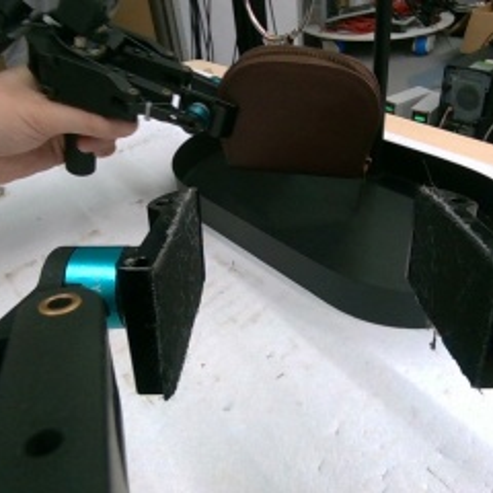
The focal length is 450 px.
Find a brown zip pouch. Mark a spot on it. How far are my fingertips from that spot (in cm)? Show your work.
Where the fingertips would meet: at (305, 271), depth ≈ 11.2 cm
Brown zip pouch: at (302, 91), depth ≈ 29.5 cm
Ahead = object depth - fingertip depth = 29.5 - 11.2 = 18.3 cm
Right of the fingertips ≈ 1.3 cm
Down from the fingertips ≈ -10.8 cm
Straight-line distance = √(ahead² + right² + down²) = √(18.3² + 1.3² + (-10.8)²) = 21.3 cm
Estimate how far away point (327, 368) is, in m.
0.24
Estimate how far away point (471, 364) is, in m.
0.08
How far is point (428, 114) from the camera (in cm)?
175.1
